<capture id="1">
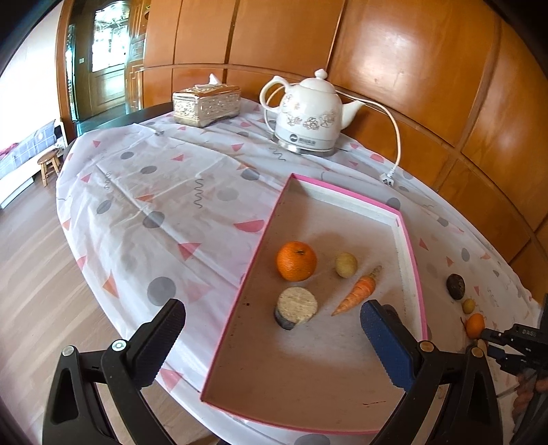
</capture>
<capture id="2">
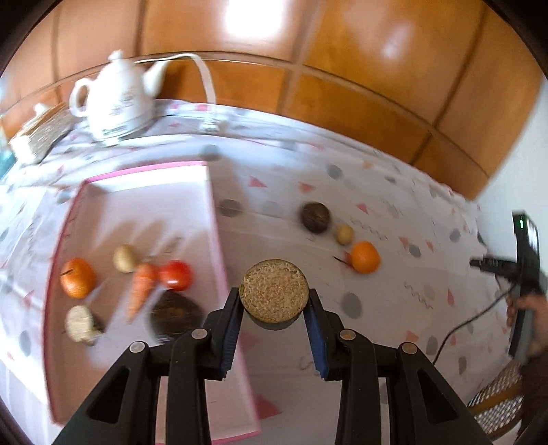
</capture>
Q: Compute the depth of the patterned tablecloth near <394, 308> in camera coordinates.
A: 22.4 cm
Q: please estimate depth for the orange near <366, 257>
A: 22.8 cm
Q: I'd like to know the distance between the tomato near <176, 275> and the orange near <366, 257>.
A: 20.1 cm
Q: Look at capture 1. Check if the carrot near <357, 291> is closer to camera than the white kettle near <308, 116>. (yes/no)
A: yes
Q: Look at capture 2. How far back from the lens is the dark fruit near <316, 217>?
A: 25.7 cm
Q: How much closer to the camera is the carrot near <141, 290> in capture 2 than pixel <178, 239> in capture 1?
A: 6.4 cm
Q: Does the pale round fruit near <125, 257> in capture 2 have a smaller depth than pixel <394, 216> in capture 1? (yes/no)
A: yes
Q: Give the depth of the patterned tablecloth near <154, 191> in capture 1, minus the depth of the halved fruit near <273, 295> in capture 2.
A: 16.8 cm
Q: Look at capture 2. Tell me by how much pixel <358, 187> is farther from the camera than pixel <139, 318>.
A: 21.2 cm
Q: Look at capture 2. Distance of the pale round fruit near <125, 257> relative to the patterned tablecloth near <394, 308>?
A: 30.6 cm
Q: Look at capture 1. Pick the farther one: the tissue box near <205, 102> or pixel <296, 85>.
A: the tissue box near <205, 102>
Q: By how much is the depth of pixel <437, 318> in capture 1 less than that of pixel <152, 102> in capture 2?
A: 11.4 cm
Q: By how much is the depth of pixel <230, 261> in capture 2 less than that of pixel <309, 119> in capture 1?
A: 16.0 cm
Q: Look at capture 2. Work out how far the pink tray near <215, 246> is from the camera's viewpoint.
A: 18.4 cm
